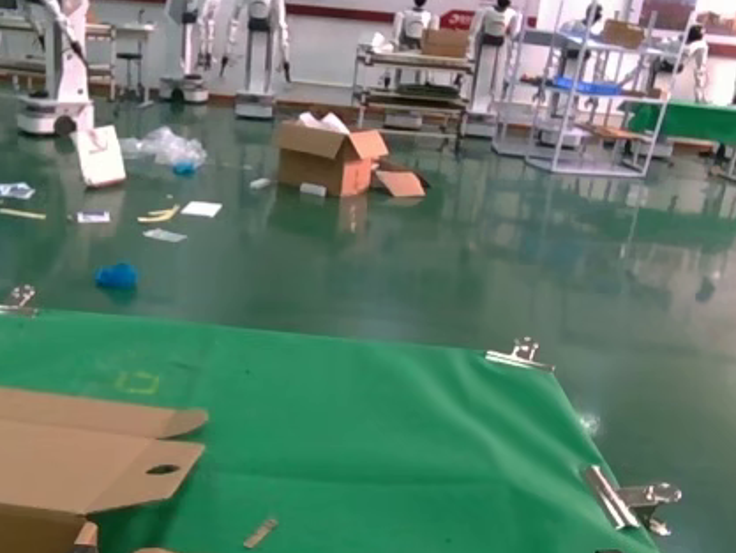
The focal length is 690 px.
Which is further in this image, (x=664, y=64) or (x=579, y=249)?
(x=664, y=64)

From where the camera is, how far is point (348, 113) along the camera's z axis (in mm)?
6550

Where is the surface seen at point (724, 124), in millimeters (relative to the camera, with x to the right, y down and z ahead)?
(2951, -1266, 5998)

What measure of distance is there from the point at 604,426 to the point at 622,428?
0.178 ft

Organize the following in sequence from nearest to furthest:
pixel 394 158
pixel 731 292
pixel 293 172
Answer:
pixel 731 292 → pixel 293 172 → pixel 394 158

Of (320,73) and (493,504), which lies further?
(320,73)

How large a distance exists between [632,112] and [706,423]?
4.441 meters

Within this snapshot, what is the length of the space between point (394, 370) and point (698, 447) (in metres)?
1.777

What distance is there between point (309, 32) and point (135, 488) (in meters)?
6.590

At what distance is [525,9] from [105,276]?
509.2 centimetres

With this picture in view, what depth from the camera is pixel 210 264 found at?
3075 mm

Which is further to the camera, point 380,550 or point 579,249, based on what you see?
point 579,249

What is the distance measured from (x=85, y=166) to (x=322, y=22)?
336.1 centimetres

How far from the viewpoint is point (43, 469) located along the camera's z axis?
1.546 ft

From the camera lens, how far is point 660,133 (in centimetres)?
614.3

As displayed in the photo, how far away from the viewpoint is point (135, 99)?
640.6 cm

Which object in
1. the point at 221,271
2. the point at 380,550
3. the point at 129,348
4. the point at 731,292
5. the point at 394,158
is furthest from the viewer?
the point at 394,158

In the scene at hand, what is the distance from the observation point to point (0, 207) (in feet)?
11.220

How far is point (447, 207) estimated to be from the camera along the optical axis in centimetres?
449.3

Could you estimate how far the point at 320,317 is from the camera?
2739mm

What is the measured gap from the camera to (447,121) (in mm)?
6499

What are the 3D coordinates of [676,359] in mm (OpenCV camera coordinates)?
(1191, 321, 2795)

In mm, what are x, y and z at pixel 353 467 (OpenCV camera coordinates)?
(-13, 158, 578)
